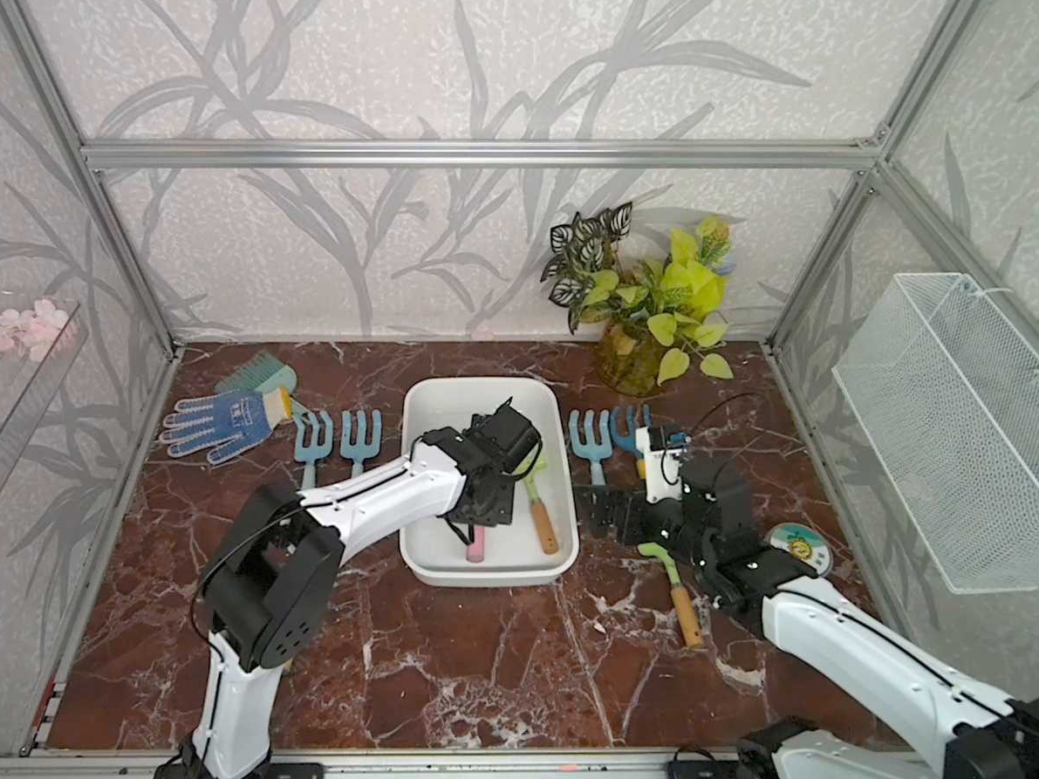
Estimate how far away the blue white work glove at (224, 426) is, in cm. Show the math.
True size ~ 21.1 cm
Opposite edges: (162, 431), (285, 422)
Size in pixels = sqrt((285 - 162)**2 + (431 - 422)**2) = 123 px
Focal length ~ 640 px
Distance from the camera = focal length * true size / size in pixels = 640 * 21.1 / 123 = 109.8 cm
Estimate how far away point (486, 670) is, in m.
0.849
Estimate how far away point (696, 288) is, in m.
0.948
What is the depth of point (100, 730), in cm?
80.2
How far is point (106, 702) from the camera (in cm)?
82.2
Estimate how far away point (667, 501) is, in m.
0.758
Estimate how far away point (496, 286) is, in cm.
118.4
